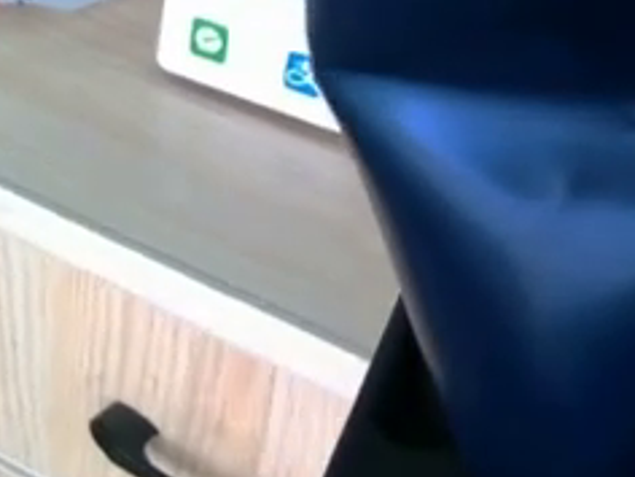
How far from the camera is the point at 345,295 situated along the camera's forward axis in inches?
12.53

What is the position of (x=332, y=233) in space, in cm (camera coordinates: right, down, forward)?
(0.7, -0.2, 34.6)

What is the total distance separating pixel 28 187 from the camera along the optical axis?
351mm

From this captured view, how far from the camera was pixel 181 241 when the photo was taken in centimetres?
33.2

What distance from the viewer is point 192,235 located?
336 mm

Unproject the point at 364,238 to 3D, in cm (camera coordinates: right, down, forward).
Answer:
(1.9, 0.0, 34.4)

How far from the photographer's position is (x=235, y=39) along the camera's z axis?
1.290 feet

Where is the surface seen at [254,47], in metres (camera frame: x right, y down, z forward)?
(-0.025, -0.082, 0.390)

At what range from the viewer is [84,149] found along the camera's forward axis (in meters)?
0.37

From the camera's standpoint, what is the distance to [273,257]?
331 millimetres

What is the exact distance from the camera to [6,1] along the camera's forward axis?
43.9cm

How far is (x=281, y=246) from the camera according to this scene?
0.34m
